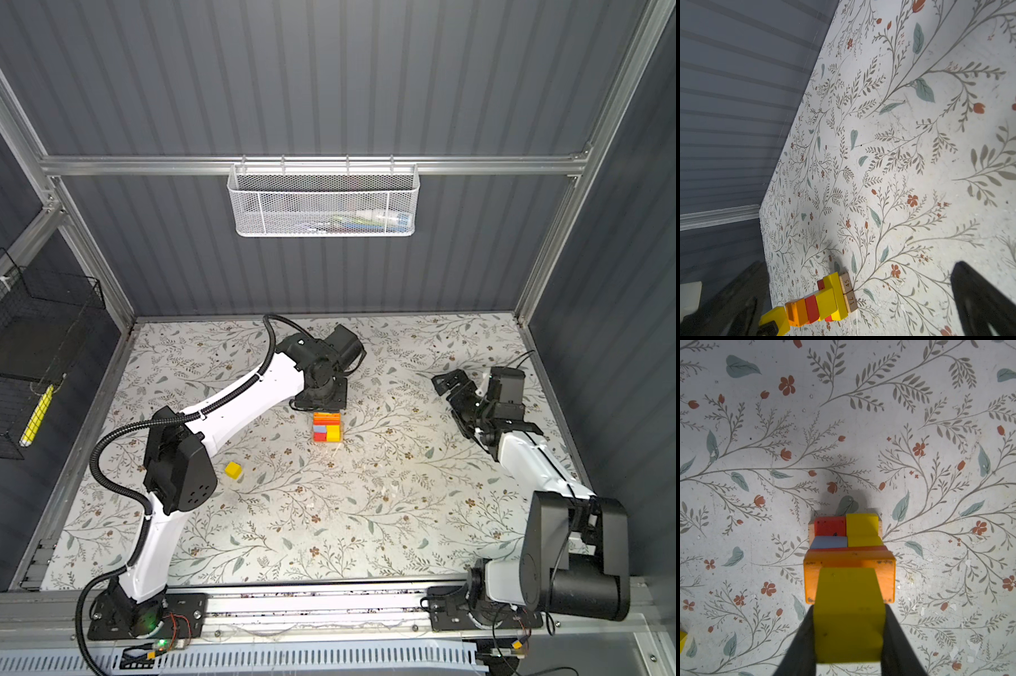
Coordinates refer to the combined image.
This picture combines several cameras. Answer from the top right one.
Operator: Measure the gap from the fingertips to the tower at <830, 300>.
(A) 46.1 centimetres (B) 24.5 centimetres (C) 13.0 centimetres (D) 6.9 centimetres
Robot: (B) 24.5 centimetres
